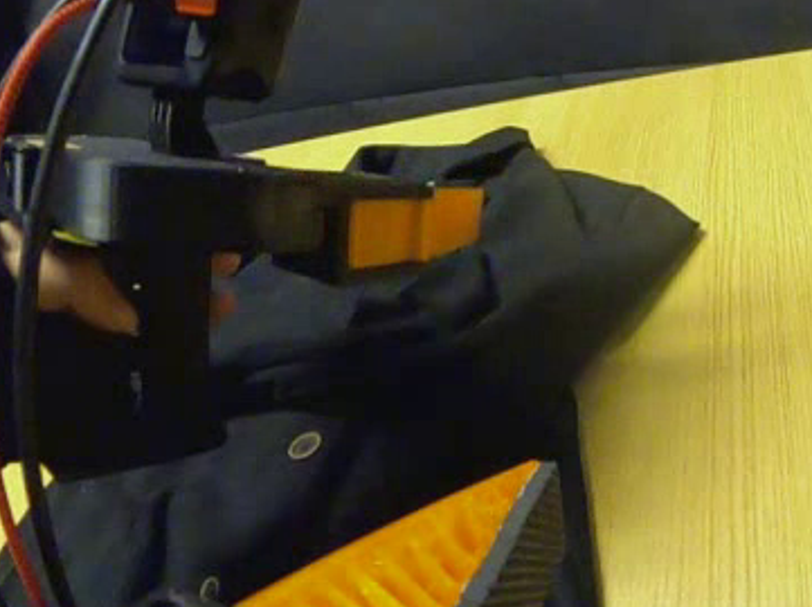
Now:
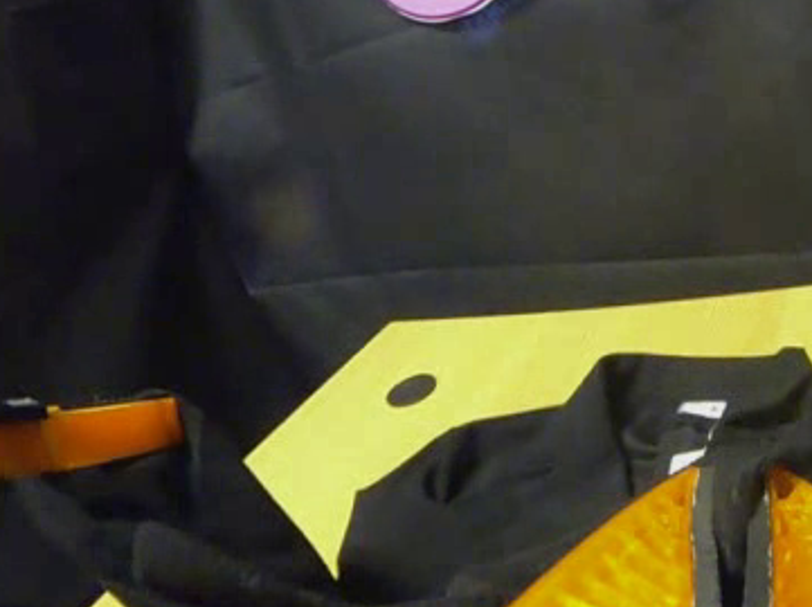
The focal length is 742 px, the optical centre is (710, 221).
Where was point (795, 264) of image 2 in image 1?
[543, 83]
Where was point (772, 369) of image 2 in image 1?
[491, 140]
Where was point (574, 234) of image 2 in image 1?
[362, 75]
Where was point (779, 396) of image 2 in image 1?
[487, 153]
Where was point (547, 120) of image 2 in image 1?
out of view
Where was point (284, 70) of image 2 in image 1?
out of view
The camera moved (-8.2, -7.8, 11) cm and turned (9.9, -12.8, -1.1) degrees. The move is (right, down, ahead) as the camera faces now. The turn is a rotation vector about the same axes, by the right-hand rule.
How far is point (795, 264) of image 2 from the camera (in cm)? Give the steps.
Match in image 1: (543, 83)
Lens distortion: too large to triangulate
Depth by eye ≈ 77.5 cm
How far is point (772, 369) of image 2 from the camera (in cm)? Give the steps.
Match in image 1: (491, 140)
Lens distortion: too large to triangulate
Depth by eye ≈ 50.1 cm
